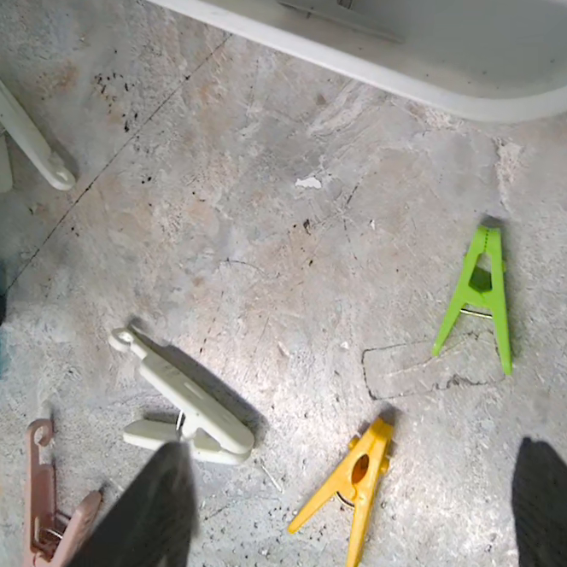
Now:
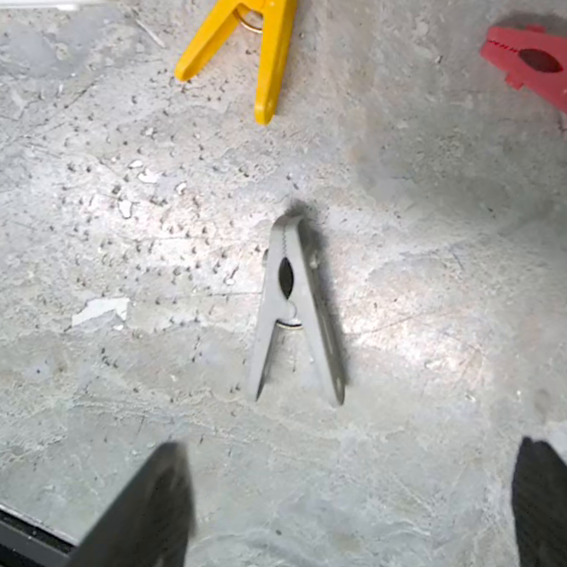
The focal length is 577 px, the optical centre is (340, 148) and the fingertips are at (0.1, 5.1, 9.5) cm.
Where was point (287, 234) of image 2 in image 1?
out of view
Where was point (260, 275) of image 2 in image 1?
out of view
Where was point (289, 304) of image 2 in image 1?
out of view
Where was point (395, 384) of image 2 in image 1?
out of view
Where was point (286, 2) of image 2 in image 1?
[371, 494]
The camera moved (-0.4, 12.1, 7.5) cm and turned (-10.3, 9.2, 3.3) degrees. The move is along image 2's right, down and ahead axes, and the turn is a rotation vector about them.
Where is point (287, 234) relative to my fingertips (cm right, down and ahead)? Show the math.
Same point in image 1: out of view, so can't triangulate
Depth by eye: about 17.3 cm
Right of the camera: about -1.6 cm
Down from the camera: about 2.4 cm
Offset = (right, down, depth) - fingertips = (-1.6, 2.4, 17.3) - (0.1, 5.1, 9.5) = (-1.7, -2.7, 7.8) cm
Is that point where the fingertips would close? no
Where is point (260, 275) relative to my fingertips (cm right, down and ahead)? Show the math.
Same point in image 1: out of view, so can't triangulate
Depth by eye: about 18.5 cm
Right of the camera: about -2.6 cm
Down from the camera: about 3.8 cm
Offset = (right, down, depth) - fingertips = (-2.6, 3.8, 18.5) - (0.1, 5.1, 9.5) = (-2.7, -1.3, 9.0) cm
Is that point where the fingertips would close? no
